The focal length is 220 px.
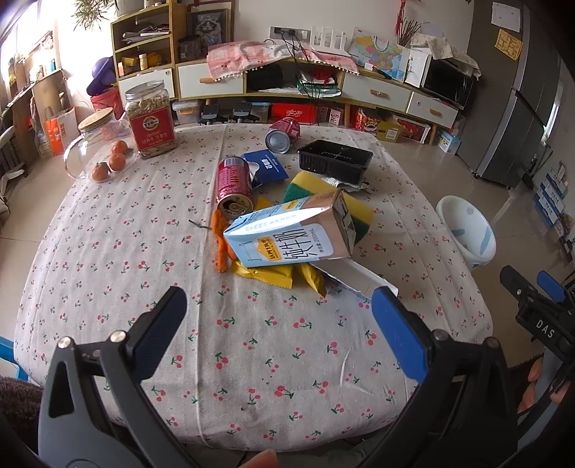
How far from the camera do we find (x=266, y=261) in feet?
0.704

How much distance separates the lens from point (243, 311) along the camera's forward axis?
22.1cm

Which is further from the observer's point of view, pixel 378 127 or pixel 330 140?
pixel 378 127

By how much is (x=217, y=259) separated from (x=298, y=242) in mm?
108

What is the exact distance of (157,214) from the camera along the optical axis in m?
0.295

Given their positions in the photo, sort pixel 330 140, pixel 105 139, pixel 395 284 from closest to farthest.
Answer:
pixel 395 284 < pixel 105 139 < pixel 330 140

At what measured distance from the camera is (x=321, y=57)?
0.942 metres

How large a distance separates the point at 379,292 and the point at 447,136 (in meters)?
1.912

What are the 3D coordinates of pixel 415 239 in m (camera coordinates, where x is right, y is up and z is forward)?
(0.216, -0.020, 0.299)

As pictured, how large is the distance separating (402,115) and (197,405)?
170.2cm

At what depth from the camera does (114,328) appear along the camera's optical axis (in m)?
0.181

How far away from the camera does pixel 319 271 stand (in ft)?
0.778

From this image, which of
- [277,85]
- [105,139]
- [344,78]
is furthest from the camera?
[277,85]

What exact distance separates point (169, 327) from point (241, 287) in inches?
6.23

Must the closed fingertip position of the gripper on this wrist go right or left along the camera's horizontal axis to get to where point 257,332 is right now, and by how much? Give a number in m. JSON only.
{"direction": "left", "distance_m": 0.021}

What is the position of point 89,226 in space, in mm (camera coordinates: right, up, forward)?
(-314, -1, 269)

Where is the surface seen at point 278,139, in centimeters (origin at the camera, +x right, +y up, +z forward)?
(0.1, 16.7, 40.2)

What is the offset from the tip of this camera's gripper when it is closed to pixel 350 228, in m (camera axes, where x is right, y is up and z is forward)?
(0.062, 0.033, 0.052)

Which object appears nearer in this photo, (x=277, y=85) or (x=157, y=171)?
(x=157, y=171)

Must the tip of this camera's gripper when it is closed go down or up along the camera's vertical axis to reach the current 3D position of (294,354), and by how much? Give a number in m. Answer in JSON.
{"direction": "down", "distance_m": 0.092}

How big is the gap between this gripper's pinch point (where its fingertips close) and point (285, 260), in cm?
7.2

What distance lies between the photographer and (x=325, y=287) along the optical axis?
0.246 m

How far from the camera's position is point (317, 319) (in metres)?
0.220

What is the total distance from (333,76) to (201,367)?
4.702ft

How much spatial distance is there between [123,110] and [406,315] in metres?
1.609

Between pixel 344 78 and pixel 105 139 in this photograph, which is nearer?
pixel 105 139

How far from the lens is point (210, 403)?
5.83 inches
